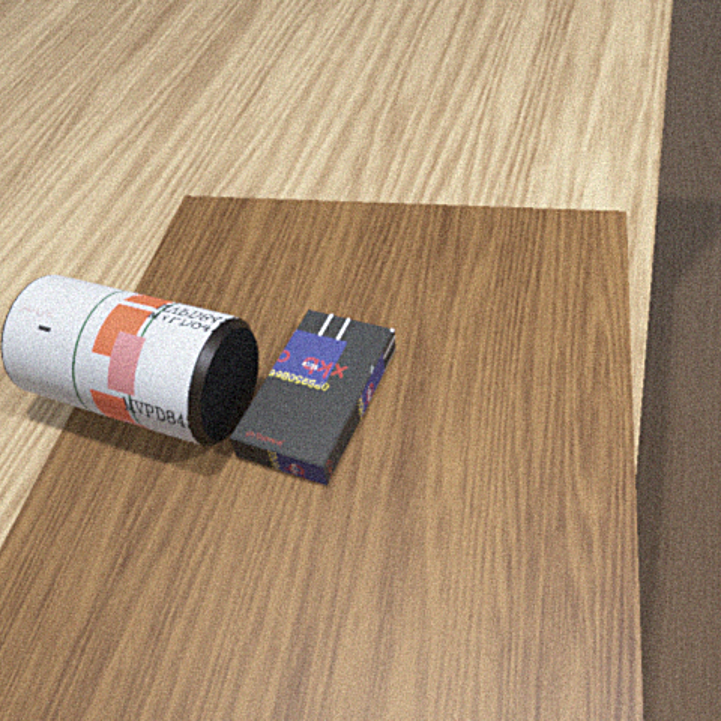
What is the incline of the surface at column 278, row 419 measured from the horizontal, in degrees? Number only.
0
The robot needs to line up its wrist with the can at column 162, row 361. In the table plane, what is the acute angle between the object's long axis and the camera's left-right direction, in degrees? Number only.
22
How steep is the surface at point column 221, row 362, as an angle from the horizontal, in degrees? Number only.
90
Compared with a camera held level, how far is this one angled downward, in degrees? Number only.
48
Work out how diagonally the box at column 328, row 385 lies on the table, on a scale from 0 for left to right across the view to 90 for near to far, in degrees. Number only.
68
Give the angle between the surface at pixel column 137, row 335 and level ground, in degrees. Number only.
15
